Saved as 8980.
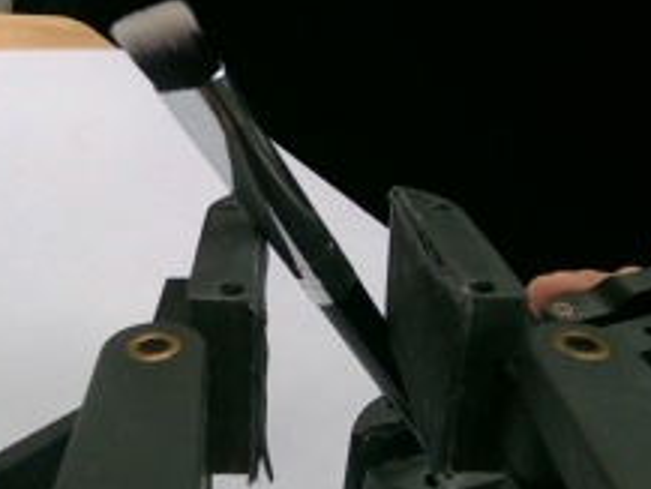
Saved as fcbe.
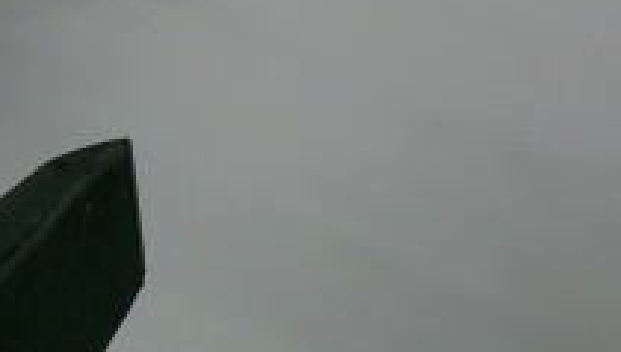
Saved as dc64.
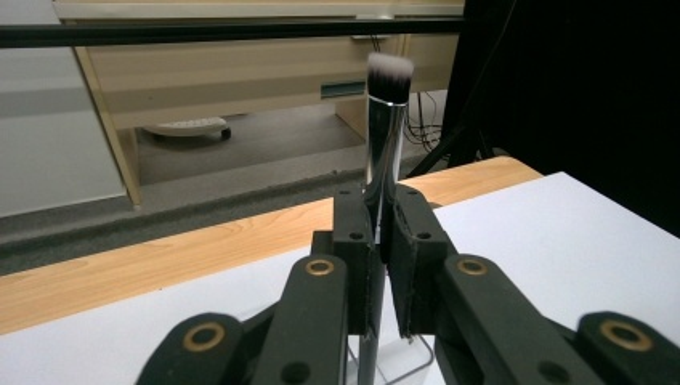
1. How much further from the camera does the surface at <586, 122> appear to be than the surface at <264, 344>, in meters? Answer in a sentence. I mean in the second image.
Relative to the surface at <264, 344>, the surface at <586, 122> is further back by 0.04 meters.
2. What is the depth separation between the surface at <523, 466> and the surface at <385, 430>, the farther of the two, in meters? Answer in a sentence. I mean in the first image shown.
How much farther the surface at <385, 430> is than the surface at <523, 466> from the camera: 0.06 meters.
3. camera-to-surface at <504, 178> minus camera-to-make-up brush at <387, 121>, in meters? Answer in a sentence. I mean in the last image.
The camera's distance to the surface at <504, 178> is greater than its distance to the make-up brush at <387, 121> by 0.49 meters.
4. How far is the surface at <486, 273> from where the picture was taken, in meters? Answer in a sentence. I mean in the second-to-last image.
The surface at <486, 273> is at a depth of 0.21 meters.
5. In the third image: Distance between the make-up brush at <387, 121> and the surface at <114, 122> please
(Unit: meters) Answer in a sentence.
Measured point to point, the make-up brush at <387, 121> and the surface at <114, 122> are 1.36 meters apart.
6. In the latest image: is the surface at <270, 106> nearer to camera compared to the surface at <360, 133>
yes
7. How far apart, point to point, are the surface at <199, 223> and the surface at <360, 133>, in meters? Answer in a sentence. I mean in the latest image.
A straight line from the surface at <199, 223> to the surface at <360, 133> would be 1.02 meters long.
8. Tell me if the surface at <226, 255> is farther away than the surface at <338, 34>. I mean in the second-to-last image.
no
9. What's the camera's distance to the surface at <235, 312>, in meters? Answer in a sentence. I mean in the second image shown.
Seen from the camera, the surface at <235, 312> lies at a depth of 0.21 meters.
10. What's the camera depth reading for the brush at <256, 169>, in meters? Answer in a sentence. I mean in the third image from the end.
The camera sees the brush at <256, 169> at a depth of 0.08 meters.
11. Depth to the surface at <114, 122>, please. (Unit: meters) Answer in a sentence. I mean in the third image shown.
The distance from the camera to the surface at <114, 122> comes out to 1.17 meters.
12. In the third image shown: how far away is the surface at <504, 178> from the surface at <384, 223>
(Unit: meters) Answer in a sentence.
As the crow flies, the surface at <384, 223> to the surface at <504, 178> is 0.54 meters.
